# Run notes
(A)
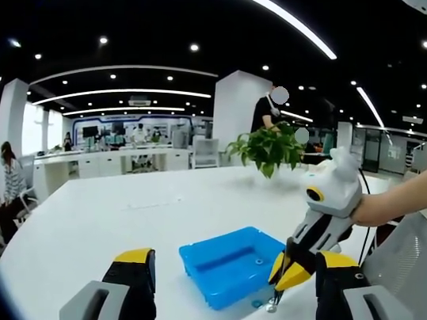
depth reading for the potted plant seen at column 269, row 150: 0.69 metres.
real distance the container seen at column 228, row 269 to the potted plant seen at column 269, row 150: 0.54 metres.
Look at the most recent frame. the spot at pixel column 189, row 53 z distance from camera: 2.79 metres.
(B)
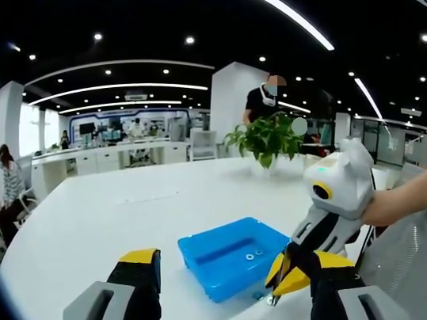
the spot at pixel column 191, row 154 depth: 3.00 metres.
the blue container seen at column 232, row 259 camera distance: 0.27 metres.
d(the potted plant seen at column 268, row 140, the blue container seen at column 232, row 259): 0.55 metres.
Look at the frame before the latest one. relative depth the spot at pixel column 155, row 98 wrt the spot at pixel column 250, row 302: 4.86 metres.
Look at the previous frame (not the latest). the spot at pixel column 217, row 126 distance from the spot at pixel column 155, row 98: 2.70 metres.
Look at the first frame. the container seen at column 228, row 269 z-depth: 0.26 metres.
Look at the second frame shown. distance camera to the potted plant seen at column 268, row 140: 0.71 metres.
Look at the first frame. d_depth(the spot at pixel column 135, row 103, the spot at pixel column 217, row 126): 1.12 metres.
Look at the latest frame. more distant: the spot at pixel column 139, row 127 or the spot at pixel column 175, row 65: The spot at pixel column 139, row 127.
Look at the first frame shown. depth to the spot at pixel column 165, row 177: 0.97 metres.
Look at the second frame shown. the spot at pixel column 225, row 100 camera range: 3.31 metres.
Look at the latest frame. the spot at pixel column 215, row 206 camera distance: 0.51 metres.
